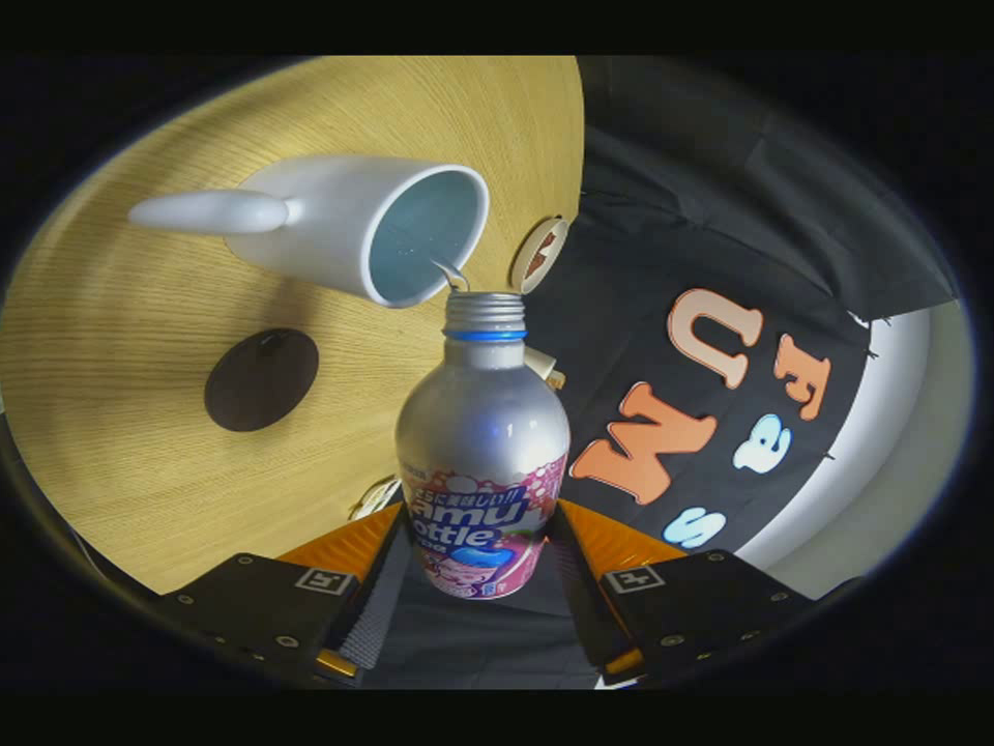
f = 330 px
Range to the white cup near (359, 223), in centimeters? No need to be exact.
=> 8 centimeters
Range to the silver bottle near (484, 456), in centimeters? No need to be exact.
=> 10 centimeters
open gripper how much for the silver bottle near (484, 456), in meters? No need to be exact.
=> 0.06 meters
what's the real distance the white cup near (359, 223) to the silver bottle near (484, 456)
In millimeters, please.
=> 88 millimeters
